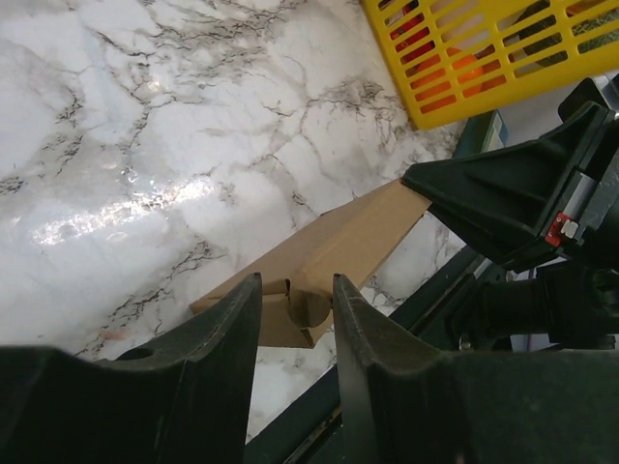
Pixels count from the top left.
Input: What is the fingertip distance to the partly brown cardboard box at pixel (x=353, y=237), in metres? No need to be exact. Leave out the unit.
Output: 0.05
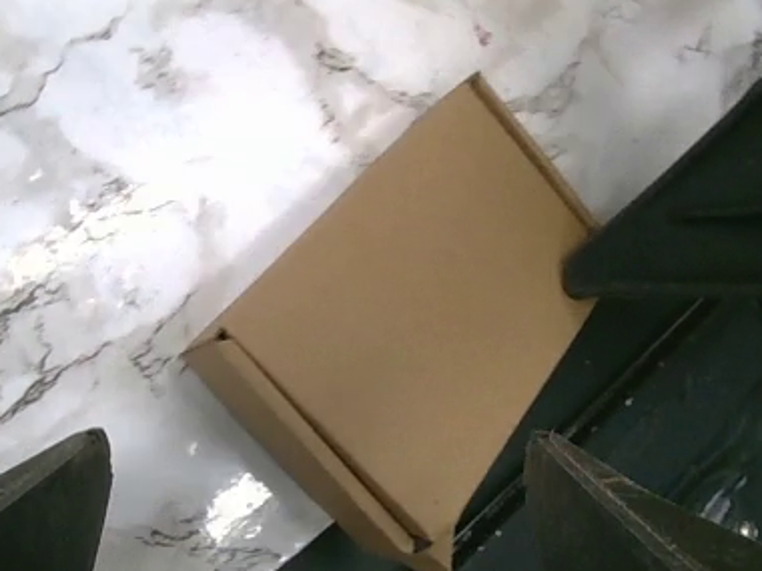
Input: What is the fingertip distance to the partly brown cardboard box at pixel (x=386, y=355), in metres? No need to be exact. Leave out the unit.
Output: 0.07
